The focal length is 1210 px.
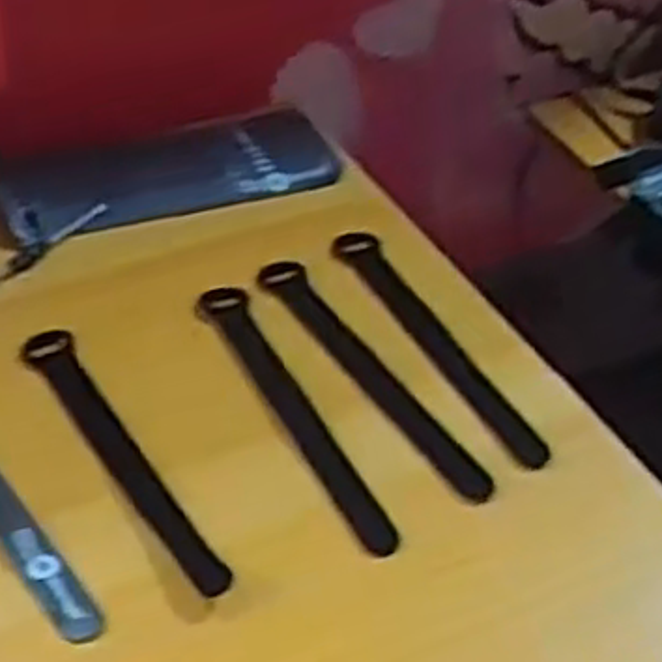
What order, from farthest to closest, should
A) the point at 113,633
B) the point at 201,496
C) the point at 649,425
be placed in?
the point at 649,425, the point at 201,496, the point at 113,633

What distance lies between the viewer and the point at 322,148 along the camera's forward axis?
764 millimetres

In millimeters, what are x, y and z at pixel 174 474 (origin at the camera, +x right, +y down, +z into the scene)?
(-73, 67, 564)

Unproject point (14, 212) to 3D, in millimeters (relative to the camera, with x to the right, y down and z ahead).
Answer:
(-180, -67, 702)

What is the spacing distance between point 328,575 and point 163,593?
72 mm

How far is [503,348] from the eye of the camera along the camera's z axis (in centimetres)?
63.4

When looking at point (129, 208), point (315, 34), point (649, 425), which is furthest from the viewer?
point (649, 425)

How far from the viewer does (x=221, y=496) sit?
21.75 inches

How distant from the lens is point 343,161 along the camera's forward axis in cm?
75.9

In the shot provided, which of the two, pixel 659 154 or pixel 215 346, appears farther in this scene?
pixel 659 154

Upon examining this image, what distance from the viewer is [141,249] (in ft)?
2.245

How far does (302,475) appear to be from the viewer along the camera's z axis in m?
0.564

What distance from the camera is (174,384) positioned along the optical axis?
23.99 inches

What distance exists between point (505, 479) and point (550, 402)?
0.056 meters

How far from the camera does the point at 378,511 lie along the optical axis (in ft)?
1.804

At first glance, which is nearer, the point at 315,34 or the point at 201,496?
the point at 201,496

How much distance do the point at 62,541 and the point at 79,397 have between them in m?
0.093

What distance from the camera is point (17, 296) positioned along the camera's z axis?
652mm

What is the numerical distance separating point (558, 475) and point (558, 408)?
43mm

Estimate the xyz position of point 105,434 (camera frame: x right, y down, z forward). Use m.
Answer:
(-0.108, 0.050, 0.581)

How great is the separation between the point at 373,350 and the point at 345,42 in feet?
0.841

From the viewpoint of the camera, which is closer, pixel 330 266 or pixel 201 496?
pixel 201 496
